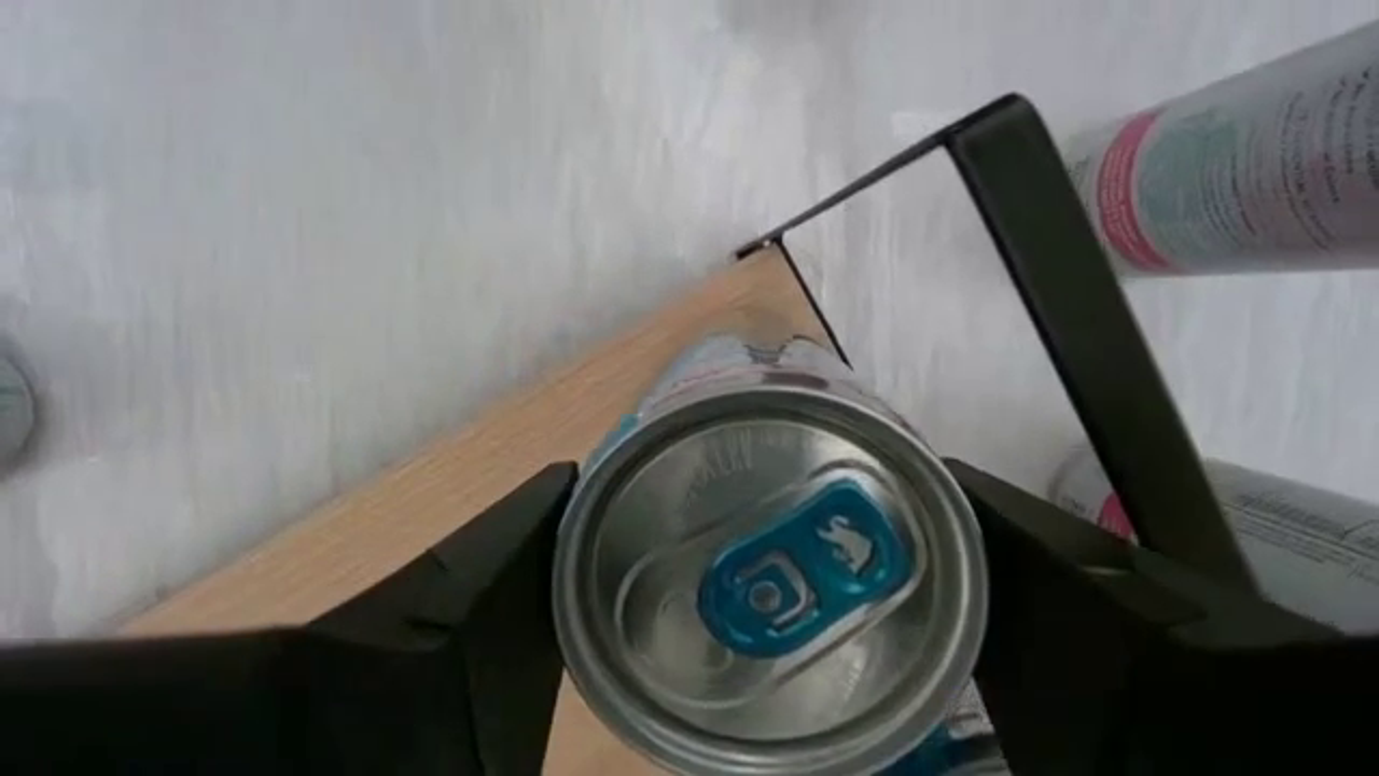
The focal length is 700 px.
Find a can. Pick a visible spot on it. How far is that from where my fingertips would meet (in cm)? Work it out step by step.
Where the fingertips would meet: pixel (754, 509), depth ≈ 10.9 cm
Can: pixel (768, 580), depth ≈ 7.3 cm
Forward = object depth - fingertip depth = 7.3 - 10.9 = -3.6 cm
Right of the fingertips ≈ -0.2 cm
Down from the fingertips ≈ 0.1 cm
Total distance = √(forward² + right² + down²) = √((-3.6)² + (-0.2)² + 0.1²) = 3.6 cm
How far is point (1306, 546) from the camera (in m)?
0.176
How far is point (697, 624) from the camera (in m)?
0.075
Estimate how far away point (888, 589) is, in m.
0.074
